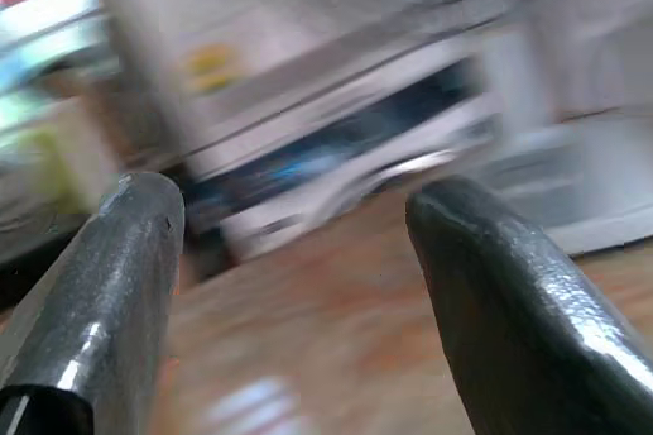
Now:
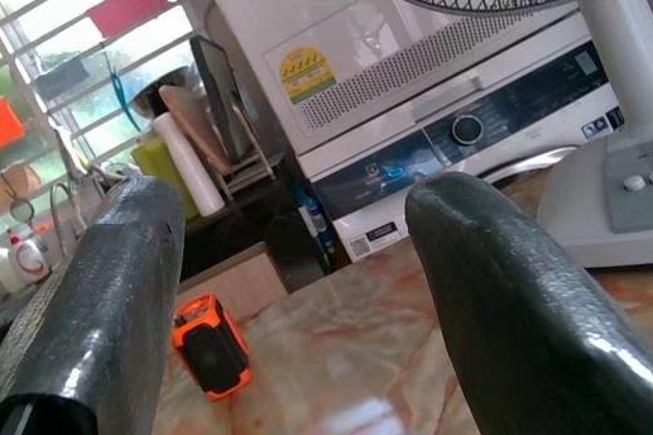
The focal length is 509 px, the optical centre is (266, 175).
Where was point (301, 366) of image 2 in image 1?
[212, 359]
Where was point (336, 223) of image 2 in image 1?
[237, 216]
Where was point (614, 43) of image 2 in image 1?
[496, 64]
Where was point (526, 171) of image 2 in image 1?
[411, 171]
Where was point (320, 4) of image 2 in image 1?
out of view
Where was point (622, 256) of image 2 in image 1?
hidden
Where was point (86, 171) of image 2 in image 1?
out of view
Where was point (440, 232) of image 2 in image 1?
on the gripper
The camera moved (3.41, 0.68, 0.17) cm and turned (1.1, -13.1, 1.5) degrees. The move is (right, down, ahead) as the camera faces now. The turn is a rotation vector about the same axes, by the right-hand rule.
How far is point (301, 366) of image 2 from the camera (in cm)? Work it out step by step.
Same point in image 1: (212, 359)
Lens distortion: small
Corrected for the turn = (212, 359) rotated by (-1.1, 13.1, -1.5) degrees = (334, 371)
Disparity in x = 334 - 301 = 33 px
Pixels from centre = 334 - 266 = 68 px
Depth = (focal length * move right - pixels from centre * move ahead) / disparity = (509 * 3.41 - 68 * 0.17) / 33 = (1735.69 - 11.56) / 33 = 1724.13 / 33 = 52.2 cm
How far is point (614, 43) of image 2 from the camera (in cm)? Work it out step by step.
Same point in image 1: (496, 64)
Lens distortion: small
Corrected for the turn = (496, 64) rotated by (-1.1, 13.1, -1.5) degrees = (650, 50)
Disparity in x = 650 - 614 = 36 px
Pixels from centre = 650 - 266 = 384 px
Depth = (focal length * move right - pixels from centre * move ahead) / disparity = (509 * 3.41 - 384 * 0.17) / 36 = (1735.69 - 65.28) / 36 = 1670.41 / 36 = 46.4 cm
